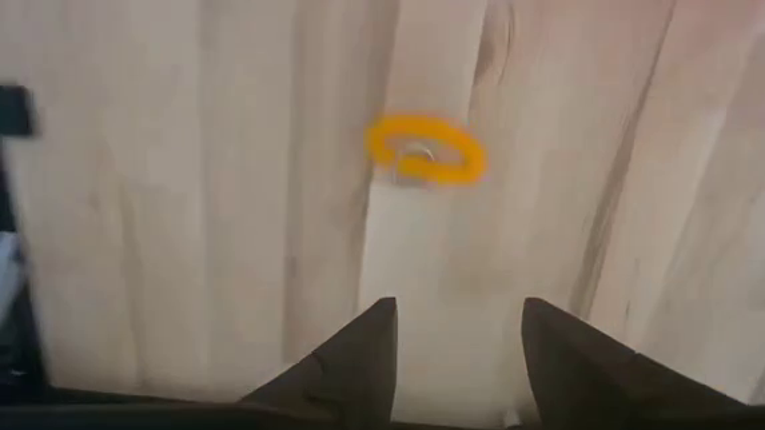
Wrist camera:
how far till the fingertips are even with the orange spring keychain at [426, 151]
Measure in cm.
14.2
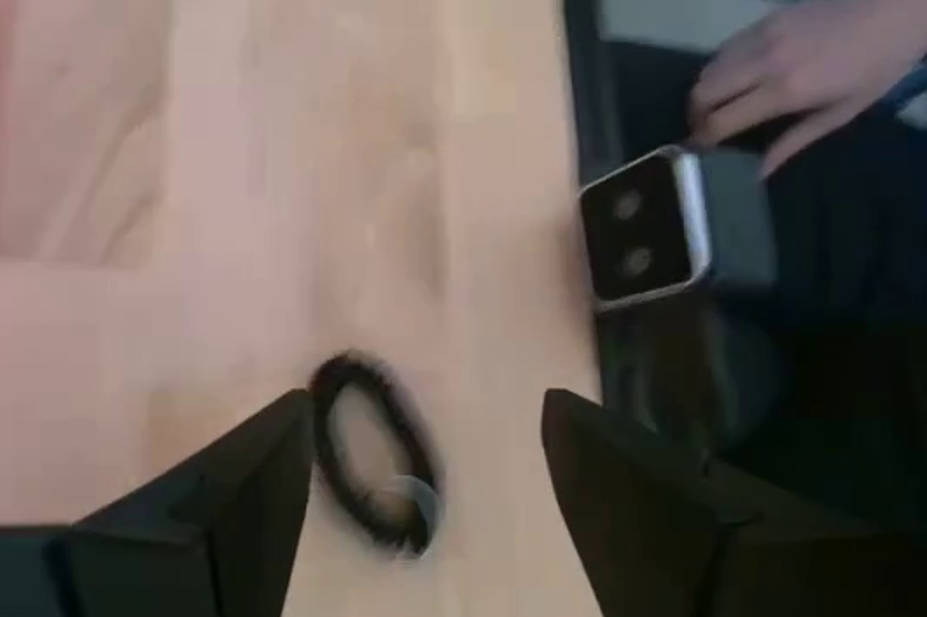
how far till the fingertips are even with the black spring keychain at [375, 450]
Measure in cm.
5.0
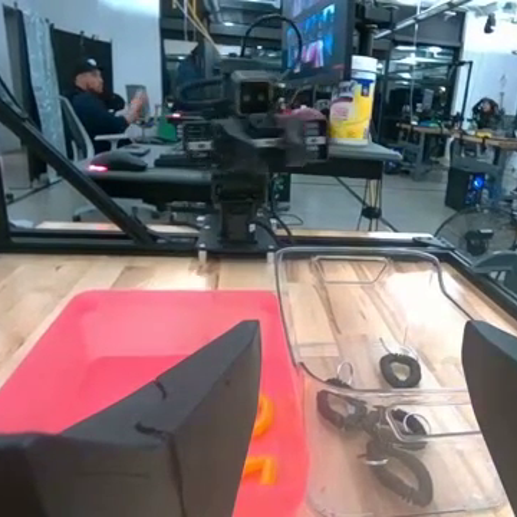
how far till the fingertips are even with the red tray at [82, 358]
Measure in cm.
26.7
